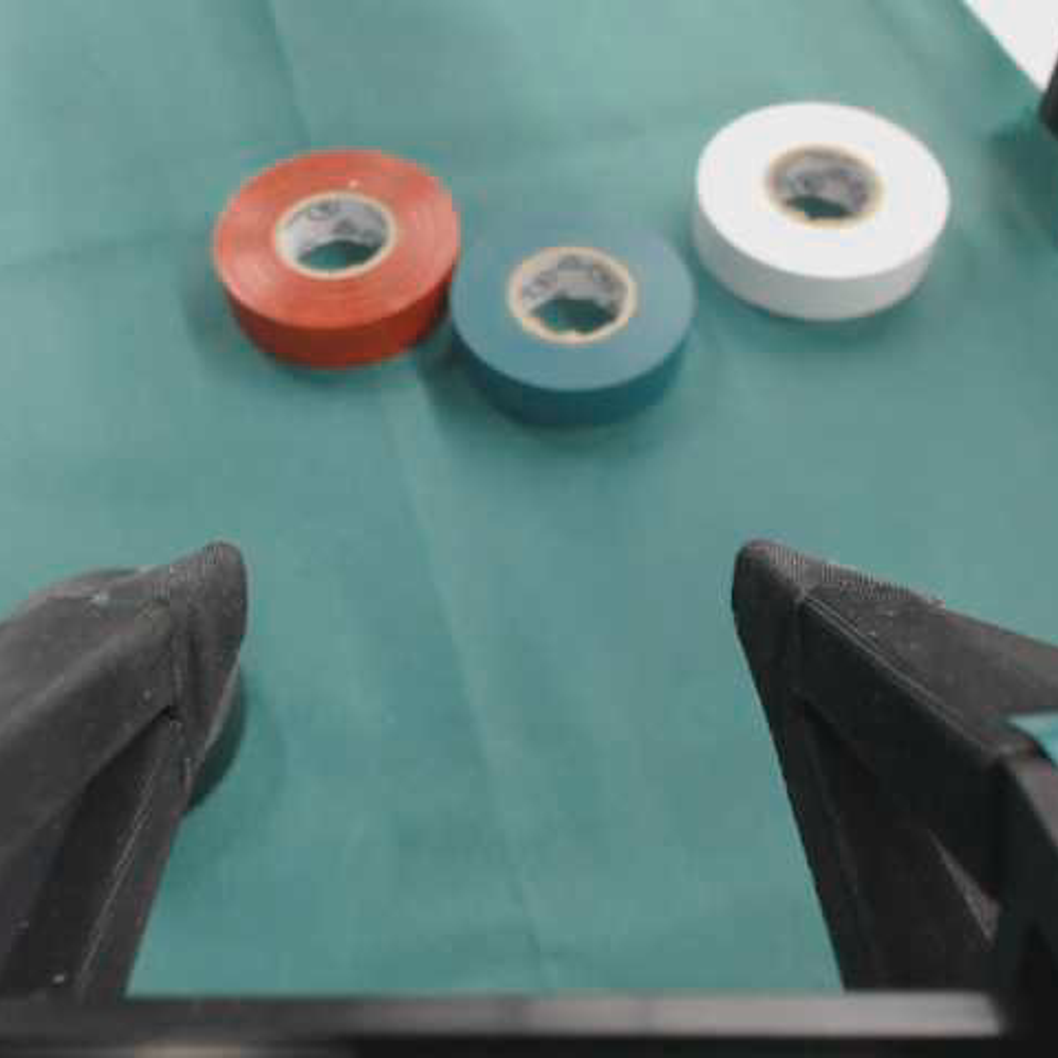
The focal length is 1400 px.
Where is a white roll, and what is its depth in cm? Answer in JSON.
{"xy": [823, 203], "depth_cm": 45.4}
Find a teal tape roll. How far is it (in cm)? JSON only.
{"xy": [571, 307], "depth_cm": 43.3}
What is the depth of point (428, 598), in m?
0.376
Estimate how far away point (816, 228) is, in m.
0.423
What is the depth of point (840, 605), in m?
0.134
